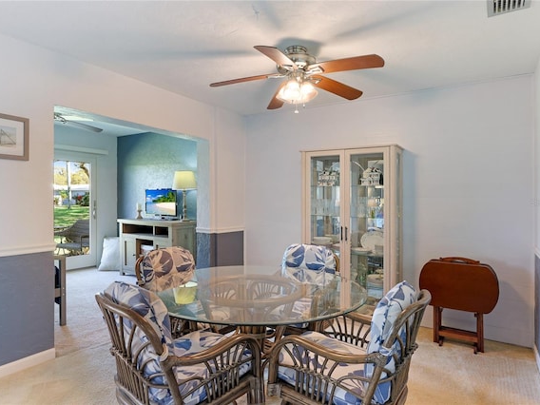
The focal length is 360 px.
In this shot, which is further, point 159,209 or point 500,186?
point 159,209

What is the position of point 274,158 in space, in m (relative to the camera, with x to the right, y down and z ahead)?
(0.05, -0.55, 4.50)

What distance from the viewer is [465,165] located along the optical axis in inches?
136

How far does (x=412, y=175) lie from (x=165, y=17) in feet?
8.92

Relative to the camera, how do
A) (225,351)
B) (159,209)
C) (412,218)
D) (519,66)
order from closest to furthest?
(225,351) < (519,66) < (412,218) < (159,209)

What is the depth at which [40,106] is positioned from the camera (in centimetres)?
263

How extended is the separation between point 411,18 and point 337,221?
7.04 feet

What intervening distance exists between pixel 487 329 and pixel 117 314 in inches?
132

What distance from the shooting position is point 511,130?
326cm

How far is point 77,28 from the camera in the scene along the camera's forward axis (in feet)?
7.52

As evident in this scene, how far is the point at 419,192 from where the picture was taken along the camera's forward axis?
366 cm

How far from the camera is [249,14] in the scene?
2.12 m

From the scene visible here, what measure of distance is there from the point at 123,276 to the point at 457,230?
482 cm

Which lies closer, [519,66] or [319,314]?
[319,314]

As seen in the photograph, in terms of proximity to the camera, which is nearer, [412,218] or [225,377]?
[225,377]

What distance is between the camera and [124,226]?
5901 millimetres

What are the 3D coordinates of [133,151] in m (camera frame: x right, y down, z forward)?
(-2.53, -0.94, 6.58)

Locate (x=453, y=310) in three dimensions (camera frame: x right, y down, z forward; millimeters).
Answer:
(1756, 1037, 3490)

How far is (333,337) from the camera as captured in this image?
91.6 inches

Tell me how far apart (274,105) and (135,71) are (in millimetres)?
1249

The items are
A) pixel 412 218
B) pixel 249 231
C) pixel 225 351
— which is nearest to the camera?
pixel 225 351

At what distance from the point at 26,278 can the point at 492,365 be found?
3.56 meters

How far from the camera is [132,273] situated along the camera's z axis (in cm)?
569
